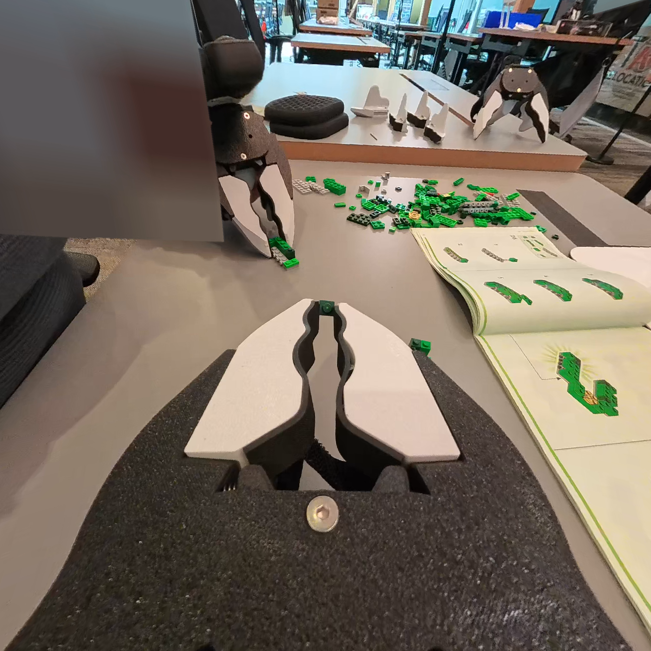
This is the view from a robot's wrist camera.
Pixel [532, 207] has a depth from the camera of 44.0 cm.
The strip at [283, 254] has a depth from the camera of 31.3 cm.
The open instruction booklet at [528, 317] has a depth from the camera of 24.7 cm.
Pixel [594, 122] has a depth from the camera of 385.1 cm.
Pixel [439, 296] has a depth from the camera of 28.8 cm.
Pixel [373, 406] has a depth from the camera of 7.5 cm.
